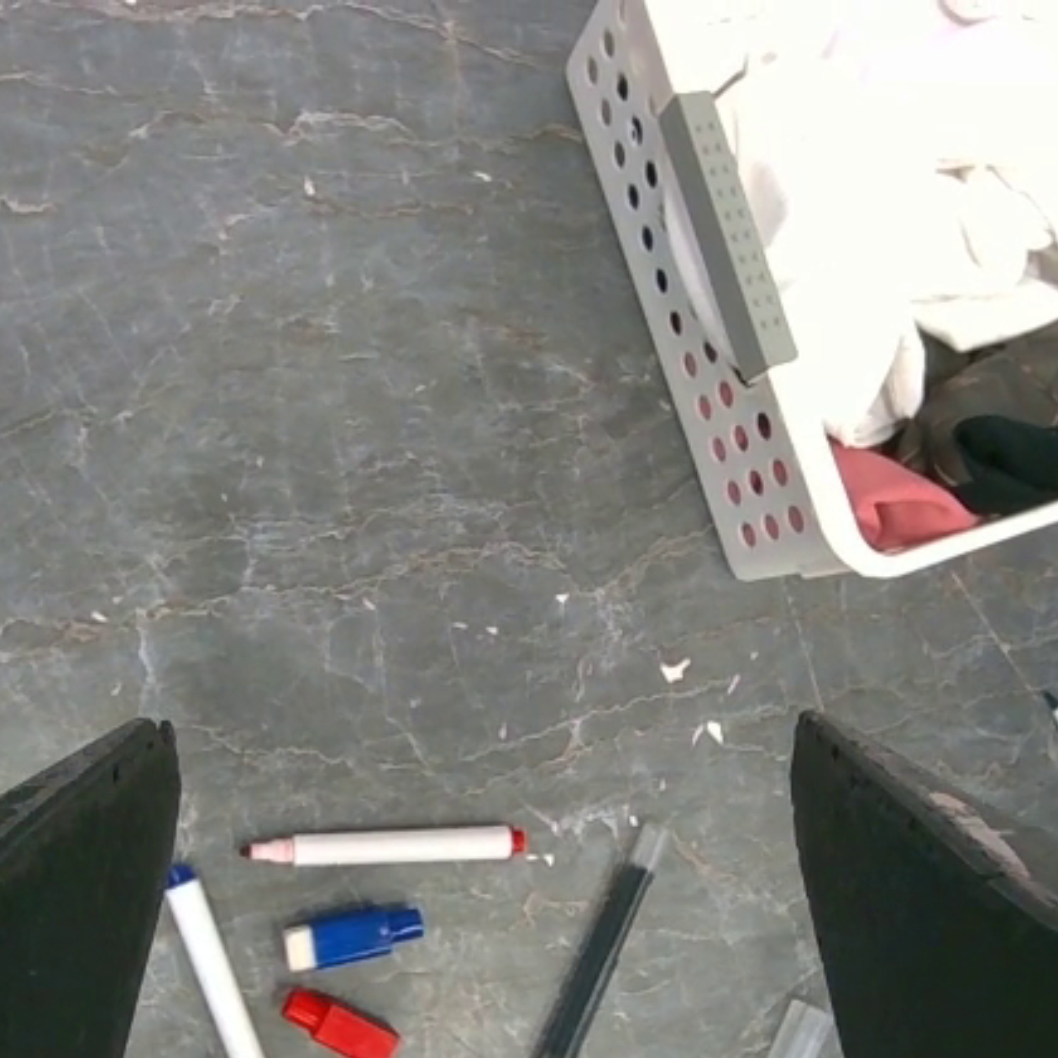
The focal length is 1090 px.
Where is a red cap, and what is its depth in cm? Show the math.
Location: (338, 1029)
Endpoints: (285, 998), (394, 1055)
Size in the image = √((394 - 285)² + (1055 - 998)²) = 123 px
Real size ≈ 3.6 cm
Depth = focal length × real size / size in the image = 1090 × 3.6 / 123 = 31.9 cm
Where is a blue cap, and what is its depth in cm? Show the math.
Location: (356, 940)
Endpoints: (284, 952), (421, 917)
Size in the image = √((421 - 284)² + (952 - 917)²) = 141 px
Real size ≈ 4.1 cm
Depth = focal length × real size / size in the image = 1090 × 4.1 / 141 = 31.7 cm
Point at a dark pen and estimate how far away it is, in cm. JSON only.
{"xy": [578, 991], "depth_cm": 34.2}
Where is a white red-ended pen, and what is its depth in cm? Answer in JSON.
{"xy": [389, 850], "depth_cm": 32.6}
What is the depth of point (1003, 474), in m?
0.301
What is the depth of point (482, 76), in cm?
37.2
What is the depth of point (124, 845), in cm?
12.6
